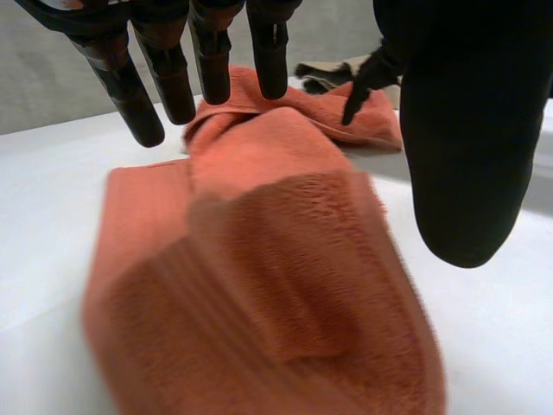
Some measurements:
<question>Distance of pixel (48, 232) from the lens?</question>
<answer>roughly 29.7 cm</answer>
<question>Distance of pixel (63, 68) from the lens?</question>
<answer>roughly 60.8 cm</answer>
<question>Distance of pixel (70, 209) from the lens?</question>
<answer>roughly 32.4 cm</answer>
